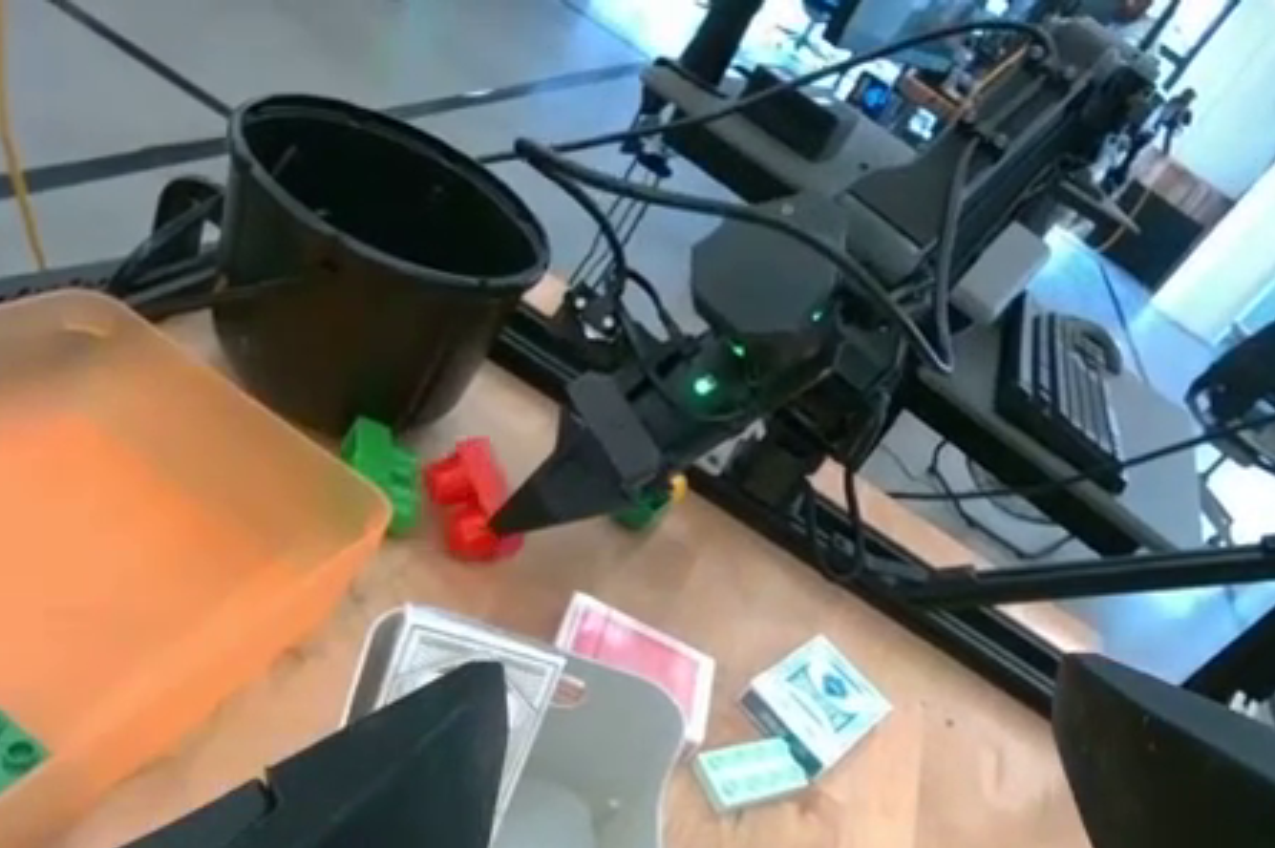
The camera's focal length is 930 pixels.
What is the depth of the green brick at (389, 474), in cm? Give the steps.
Real size ≈ 6.8 cm
Edges: (356, 419), (418, 523)
Apparent size = √((418 - 356)² + (523 - 419)²) = 121 px
Depth = focal length × real size / apparent size = 930 × 6.8 / 121 = 52.3 cm
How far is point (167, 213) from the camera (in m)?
0.604
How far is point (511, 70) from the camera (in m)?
3.918
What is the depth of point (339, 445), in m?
0.538
